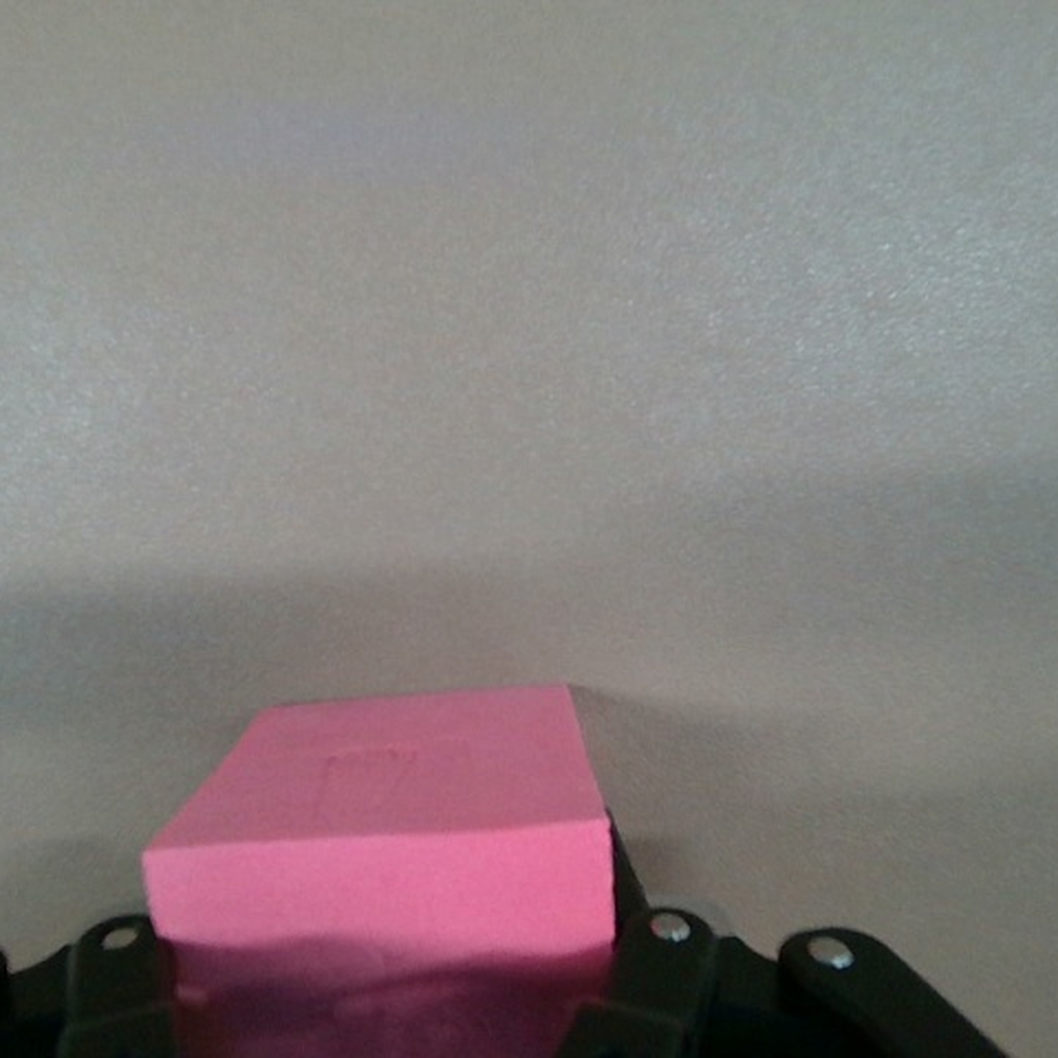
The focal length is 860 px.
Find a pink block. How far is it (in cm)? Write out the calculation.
Location: (384, 882)
Opposite edges: (148, 896), (610, 867)
Apparent span = √((610 - 148)² + (896 - 867)²) = 463 px
True span ≈ 5.8 cm
Depth = focal length · true span / apparent span = 860 · 5.8 / 463 = 10.8 cm
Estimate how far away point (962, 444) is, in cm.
15.5
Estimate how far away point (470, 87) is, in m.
0.156
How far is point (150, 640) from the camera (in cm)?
16.6
